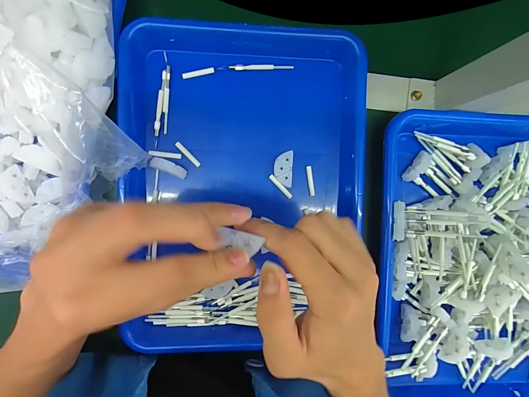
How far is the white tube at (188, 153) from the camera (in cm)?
30.0
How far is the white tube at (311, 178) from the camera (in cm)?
31.1
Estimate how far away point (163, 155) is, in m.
0.29
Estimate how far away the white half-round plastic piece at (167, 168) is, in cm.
29.2
